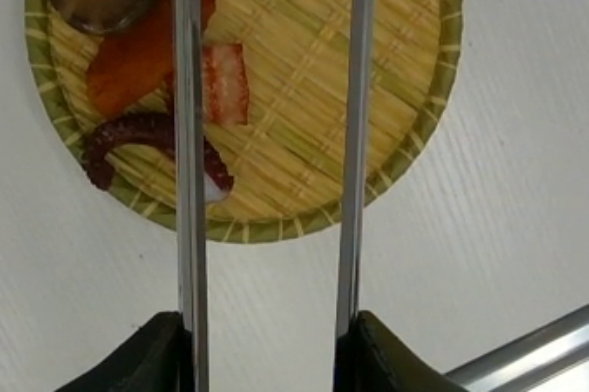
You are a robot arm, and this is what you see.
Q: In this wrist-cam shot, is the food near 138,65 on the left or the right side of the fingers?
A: Left.
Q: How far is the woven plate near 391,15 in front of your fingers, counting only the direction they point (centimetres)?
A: 17.9 cm.
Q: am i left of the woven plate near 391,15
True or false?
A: True.
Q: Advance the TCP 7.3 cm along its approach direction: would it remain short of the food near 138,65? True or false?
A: True.
